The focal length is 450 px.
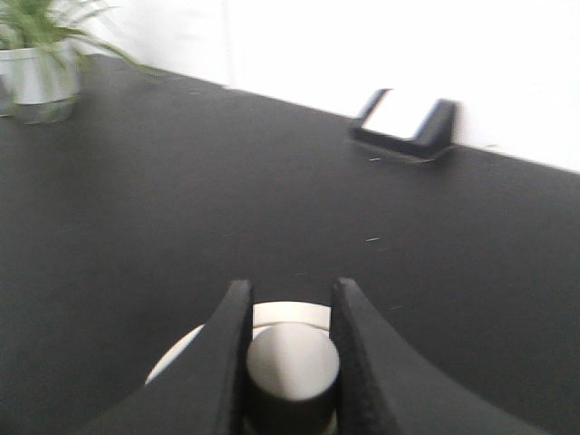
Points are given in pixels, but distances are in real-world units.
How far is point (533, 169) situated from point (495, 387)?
397 mm

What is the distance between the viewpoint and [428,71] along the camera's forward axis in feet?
2.36

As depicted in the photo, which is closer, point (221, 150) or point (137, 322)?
point (137, 322)

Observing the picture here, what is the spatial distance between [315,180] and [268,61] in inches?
16.70

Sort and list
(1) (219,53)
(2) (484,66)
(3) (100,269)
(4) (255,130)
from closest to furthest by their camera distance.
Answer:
(3) (100,269)
(2) (484,66)
(4) (255,130)
(1) (219,53)

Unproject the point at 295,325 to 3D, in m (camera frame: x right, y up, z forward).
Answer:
(0.001, -0.029, 0.105)

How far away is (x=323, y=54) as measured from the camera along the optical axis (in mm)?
852

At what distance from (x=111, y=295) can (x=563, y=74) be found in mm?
617

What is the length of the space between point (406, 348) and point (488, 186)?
58.0cm

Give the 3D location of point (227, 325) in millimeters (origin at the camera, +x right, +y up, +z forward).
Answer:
(-13, -26, 94)

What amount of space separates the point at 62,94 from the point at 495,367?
106.7cm

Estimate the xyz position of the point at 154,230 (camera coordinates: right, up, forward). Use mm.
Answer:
(-172, -37, 568)

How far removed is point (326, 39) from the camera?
832mm

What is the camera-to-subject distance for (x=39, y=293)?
0.48 m

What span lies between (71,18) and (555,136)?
4.139ft

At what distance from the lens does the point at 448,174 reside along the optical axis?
642mm

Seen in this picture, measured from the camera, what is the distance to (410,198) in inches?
23.41

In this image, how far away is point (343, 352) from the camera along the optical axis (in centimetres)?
9.7

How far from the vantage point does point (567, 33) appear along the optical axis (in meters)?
0.56

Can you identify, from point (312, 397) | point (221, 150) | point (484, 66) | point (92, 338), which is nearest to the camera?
point (312, 397)

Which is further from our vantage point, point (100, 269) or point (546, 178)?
point (546, 178)

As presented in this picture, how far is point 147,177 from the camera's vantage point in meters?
0.70
